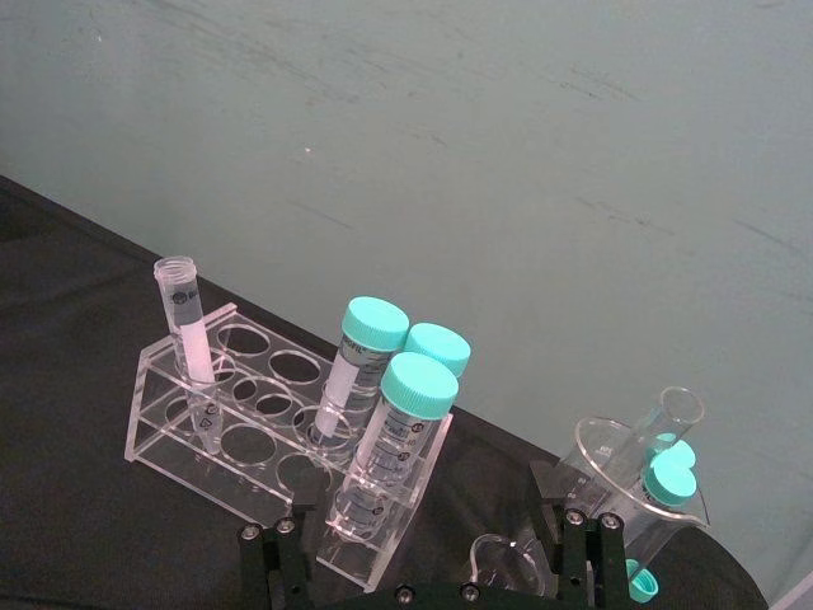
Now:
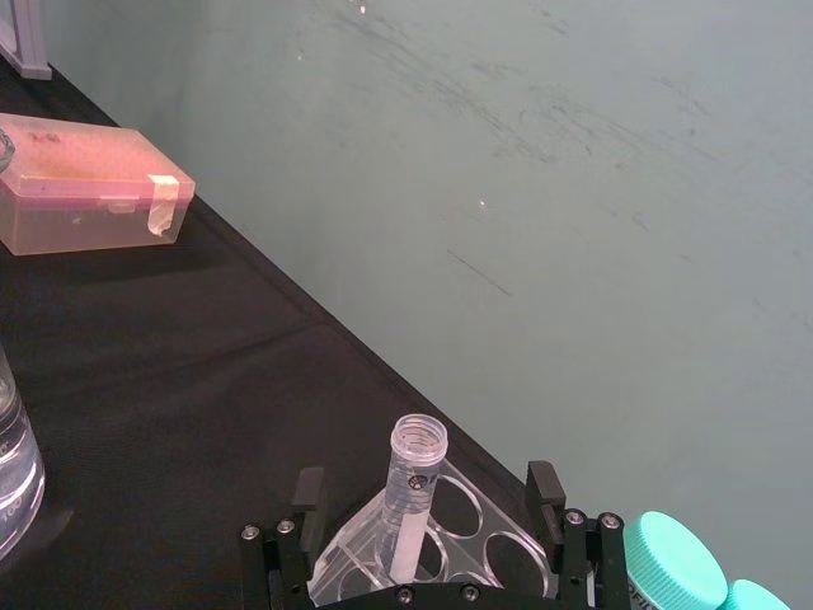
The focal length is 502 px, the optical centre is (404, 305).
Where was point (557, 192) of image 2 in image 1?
[367, 127]
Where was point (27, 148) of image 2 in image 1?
out of view
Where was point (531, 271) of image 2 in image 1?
[363, 202]
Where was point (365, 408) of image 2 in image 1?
hidden
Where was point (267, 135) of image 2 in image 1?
[87, 123]
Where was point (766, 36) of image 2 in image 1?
out of view
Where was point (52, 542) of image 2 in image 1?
out of view
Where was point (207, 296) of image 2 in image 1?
[37, 259]
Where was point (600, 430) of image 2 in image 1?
[451, 325]
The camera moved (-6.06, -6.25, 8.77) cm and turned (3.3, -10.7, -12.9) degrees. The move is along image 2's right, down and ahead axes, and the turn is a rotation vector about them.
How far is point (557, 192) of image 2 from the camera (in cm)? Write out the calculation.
Match in image 1: (367, 127)
Lens distortion: small
With the camera's turn undone = (367, 127) rotated by (-3.3, 10.7, 12.9) degrees = (497, 164)
Disparity in x = 497 - 557 = -60 px
Pixels from centre = 497 - 404 = 93 px
Depth = (focal length · move right - pixels from centre · move ahead) / disparity = (502 · (-6.06) - 93 · 8.77) / (-60) = (-3042.12 - 815.61) / (-60) = -3857.73 / (-60) = 64.3 cm
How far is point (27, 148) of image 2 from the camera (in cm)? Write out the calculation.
Match in image 1: out of view, so can't triangulate
Depth ≈ 30.2 cm
